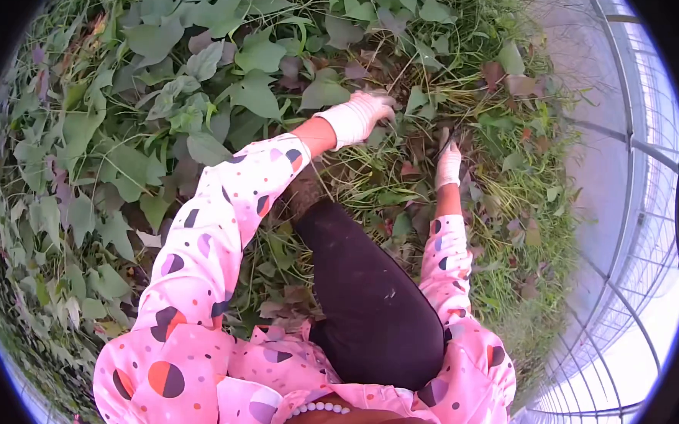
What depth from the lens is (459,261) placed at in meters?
0.40

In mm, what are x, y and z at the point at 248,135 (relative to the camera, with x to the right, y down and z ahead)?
(-155, -131, 367)

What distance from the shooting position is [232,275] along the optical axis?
25.4cm

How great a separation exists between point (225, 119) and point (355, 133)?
20.3 cm

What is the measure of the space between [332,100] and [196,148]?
22.3 centimetres

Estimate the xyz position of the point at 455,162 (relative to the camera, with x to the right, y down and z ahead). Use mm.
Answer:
(257, -111, 468)

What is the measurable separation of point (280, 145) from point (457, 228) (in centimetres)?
35.7

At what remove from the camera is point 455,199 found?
0.46 meters

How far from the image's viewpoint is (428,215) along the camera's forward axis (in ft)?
1.69

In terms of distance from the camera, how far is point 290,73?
33.9 centimetres

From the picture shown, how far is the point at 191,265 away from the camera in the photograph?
0.652 feet

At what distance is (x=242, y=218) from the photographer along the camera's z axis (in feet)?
0.93

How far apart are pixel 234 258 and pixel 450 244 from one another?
374 mm

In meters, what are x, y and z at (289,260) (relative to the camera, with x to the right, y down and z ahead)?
(-0.103, 0.100, 0.474)

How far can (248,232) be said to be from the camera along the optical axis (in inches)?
12.08

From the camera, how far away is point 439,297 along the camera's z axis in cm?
30.6

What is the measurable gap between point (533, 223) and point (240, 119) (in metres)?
0.75

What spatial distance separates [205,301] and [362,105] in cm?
34.9
